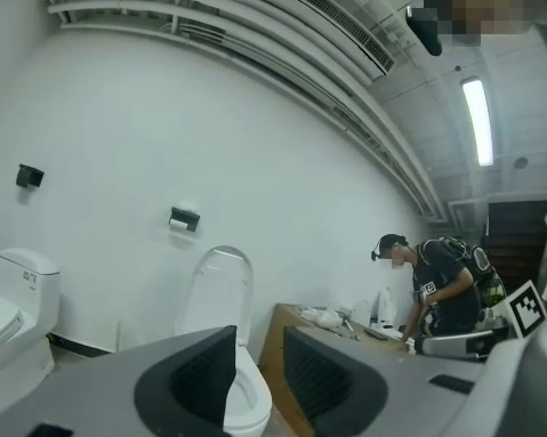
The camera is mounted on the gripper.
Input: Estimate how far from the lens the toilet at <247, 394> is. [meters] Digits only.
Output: 0.51
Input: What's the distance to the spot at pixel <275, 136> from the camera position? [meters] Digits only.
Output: 1.41
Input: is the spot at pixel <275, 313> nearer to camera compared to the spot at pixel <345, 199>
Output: yes
